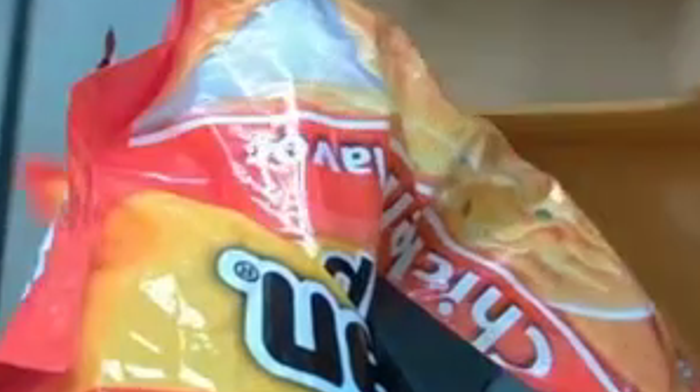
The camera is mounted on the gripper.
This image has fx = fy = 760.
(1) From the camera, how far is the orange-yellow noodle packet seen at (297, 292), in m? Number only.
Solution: 0.083
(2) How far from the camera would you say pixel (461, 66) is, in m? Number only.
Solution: 0.282
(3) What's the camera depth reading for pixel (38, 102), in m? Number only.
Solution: 1.531
